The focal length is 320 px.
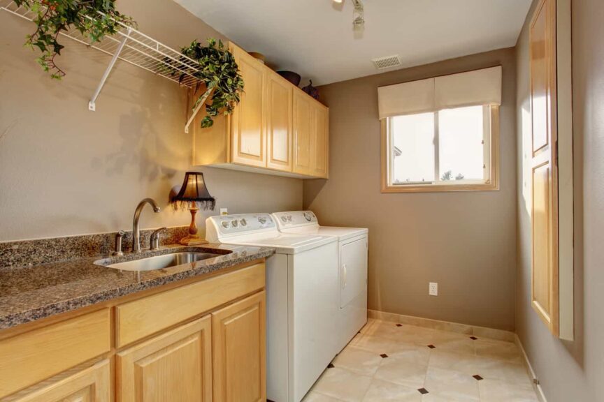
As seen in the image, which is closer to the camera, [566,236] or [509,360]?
[566,236]

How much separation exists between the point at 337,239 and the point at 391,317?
1.22 m

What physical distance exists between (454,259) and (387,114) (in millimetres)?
1466

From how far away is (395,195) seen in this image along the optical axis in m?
3.04

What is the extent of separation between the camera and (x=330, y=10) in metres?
2.10

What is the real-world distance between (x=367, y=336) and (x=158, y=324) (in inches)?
81.3

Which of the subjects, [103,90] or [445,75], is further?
[445,75]

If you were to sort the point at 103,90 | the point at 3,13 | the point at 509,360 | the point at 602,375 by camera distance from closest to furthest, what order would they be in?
1. the point at 602,375
2. the point at 3,13
3. the point at 103,90
4. the point at 509,360

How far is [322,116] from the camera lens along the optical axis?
10.5ft

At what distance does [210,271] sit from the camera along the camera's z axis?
1336mm

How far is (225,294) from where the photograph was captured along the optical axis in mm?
1455

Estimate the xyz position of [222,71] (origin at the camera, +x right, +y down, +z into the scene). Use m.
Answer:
(-0.45, -0.74, 1.80)

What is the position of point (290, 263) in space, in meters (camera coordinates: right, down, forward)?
(-0.07, 0.35, 1.78)

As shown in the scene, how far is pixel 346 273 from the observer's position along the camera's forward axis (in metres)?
2.51

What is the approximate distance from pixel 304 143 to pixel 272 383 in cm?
189

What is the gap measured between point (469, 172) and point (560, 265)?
159cm

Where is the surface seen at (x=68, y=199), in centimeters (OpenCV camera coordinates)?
(-108, -1, 146)

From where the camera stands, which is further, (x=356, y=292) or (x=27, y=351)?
(x=356, y=292)

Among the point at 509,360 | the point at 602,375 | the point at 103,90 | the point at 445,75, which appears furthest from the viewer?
the point at 445,75

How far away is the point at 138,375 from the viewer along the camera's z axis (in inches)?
42.1

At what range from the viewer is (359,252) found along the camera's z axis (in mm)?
2824

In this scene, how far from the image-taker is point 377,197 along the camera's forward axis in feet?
10.2

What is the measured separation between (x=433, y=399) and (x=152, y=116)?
7.77ft
